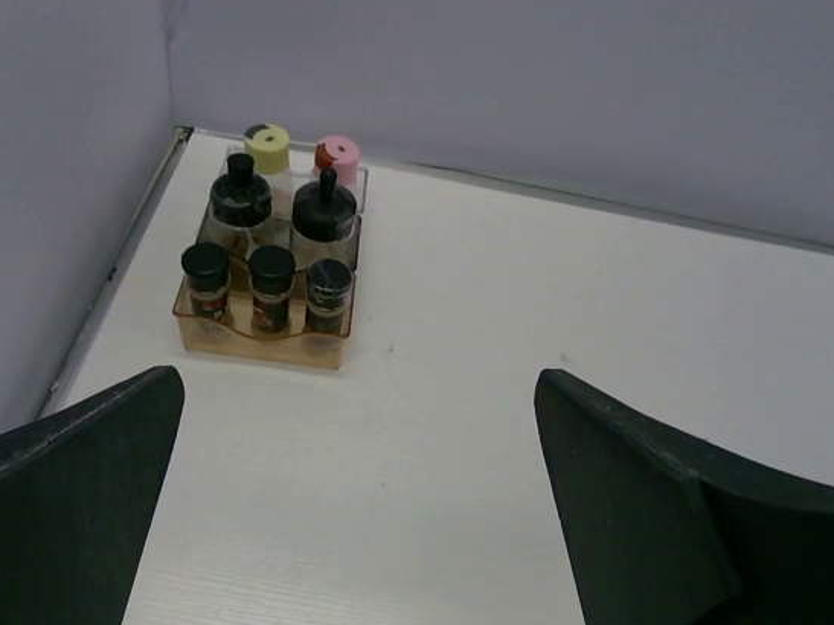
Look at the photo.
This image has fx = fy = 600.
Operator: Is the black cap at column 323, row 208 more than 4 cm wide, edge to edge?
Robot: Yes
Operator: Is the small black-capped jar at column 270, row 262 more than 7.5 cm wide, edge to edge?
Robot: No
